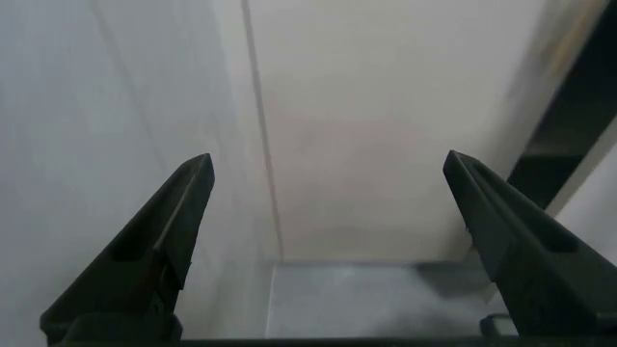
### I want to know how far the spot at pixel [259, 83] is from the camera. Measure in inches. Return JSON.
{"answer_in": 16.8}

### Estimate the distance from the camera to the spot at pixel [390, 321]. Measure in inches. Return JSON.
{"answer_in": 26.2}

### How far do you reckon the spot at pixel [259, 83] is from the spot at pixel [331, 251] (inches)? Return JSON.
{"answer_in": 16.3}

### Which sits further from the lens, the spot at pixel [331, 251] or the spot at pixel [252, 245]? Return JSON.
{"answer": "spot at pixel [331, 251]"}

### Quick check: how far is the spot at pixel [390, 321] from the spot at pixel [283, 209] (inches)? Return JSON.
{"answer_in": 13.3}

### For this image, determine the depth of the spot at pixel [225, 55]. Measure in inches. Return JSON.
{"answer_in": 15.8}

